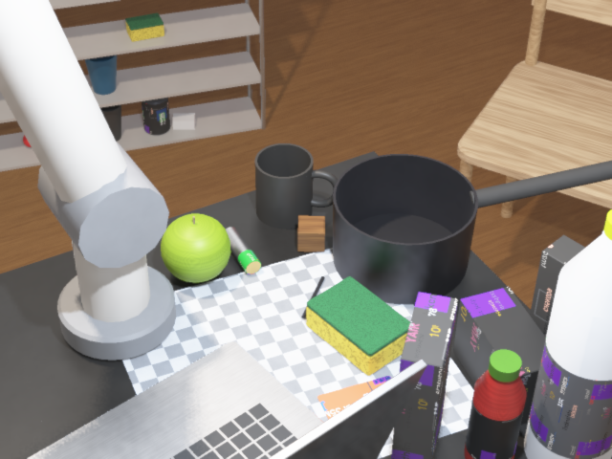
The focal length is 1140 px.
<question>Measure the straight-line distance from the pot located at 421,215 to the bottle located at 496,409.
Options: 0.9 metres | 0.4 metres | 0.2 metres</question>
<answer>0.4 metres</answer>
<question>For the box located at 431,384 and the cube located at 311,233, whose distance to the camera is larger?
Options: the box | the cube</question>
<answer>the cube</answer>
<question>Work out whether the bottle located at 496,409 or the pot located at 421,215 is the more distant one.
Options: the pot | the bottle</question>
<answer>the pot</answer>
<question>Find the distance between the point at 309,225 and the camera.
Options: 0.6 metres | 0.3 metres | 3.1 metres | 1.4 metres</question>
<answer>1.4 metres</answer>
<question>In terms of depth, which comes first from the camera: the point at 172,193 or the point at 219,255?
Options: the point at 219,255 | the point at 172,193</question>
<answer>the point at 219,255</answer>
<question>Find the distance between the point at 579,175 and the camera.
Options: 5.0 metres | 3.2 metres | 1.3 metres | 2.1 metres</question>
<answer>1.3 metres</answer>
